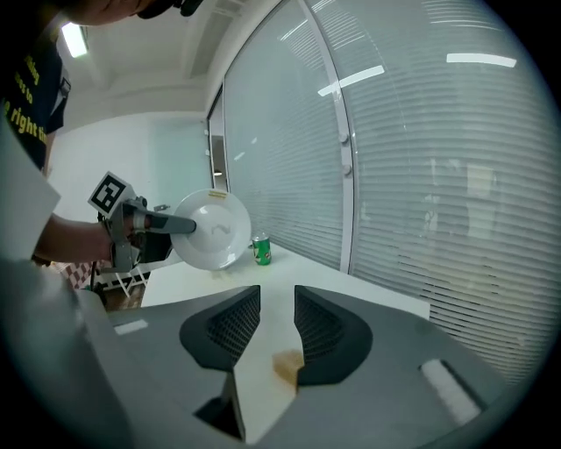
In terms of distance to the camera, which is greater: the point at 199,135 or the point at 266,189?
the point at 199,135

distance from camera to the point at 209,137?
about 1775 mm

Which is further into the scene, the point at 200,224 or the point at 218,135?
the point at 218,135

